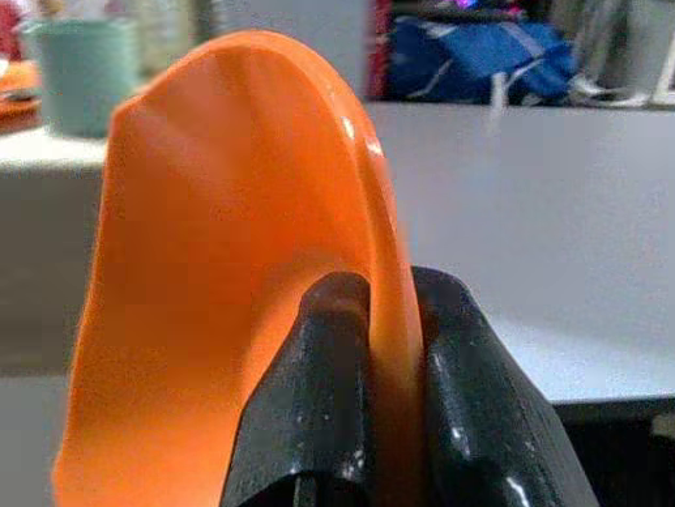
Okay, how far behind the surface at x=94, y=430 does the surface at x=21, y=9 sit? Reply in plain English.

The surface at x=21, y=9 is farther from the camera than the surface at x=94, y=430 by 36.3 centimetres.

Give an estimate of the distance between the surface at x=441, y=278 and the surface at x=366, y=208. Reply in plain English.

The straight-line distance between the surface at x=441, y=278 and the surface at x=366, y=208 is 1.7 centimetres.

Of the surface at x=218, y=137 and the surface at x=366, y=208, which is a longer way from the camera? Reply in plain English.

Ranking the surface at x=218, y=137 and the surface at x=366, y=208 by depth, the farther comes out as the surface at x=218, y=137.

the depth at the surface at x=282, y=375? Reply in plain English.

From the lens, the surface at x=282, y=375 is about 6.4 centimetres away.

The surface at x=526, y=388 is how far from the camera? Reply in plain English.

In this image, the depth of the surface at x=526, y=388 is roughly 6.3 centimetres.

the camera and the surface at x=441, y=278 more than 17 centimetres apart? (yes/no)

No.

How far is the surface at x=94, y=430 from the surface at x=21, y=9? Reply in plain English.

A string stretched from the surface at x=94, y=430 to the surface at x=21, y=9 would measure 54.1 centimetres.

